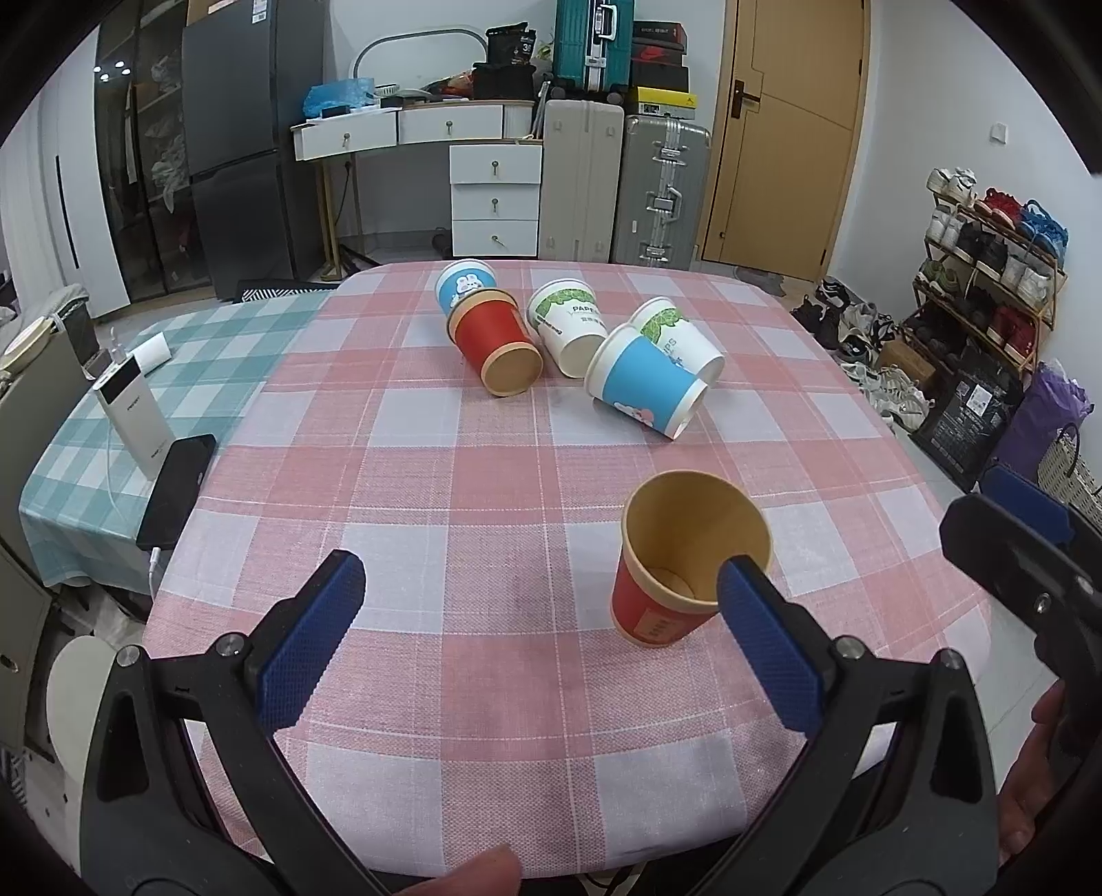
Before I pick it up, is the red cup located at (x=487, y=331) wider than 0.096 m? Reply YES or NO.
NO
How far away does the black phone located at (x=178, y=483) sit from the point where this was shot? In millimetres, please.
374 mm
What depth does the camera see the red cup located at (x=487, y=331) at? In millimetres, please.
364 mm
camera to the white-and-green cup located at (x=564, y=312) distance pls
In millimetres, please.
393 mm
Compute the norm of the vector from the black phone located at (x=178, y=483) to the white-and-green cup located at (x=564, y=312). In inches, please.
19.6 in
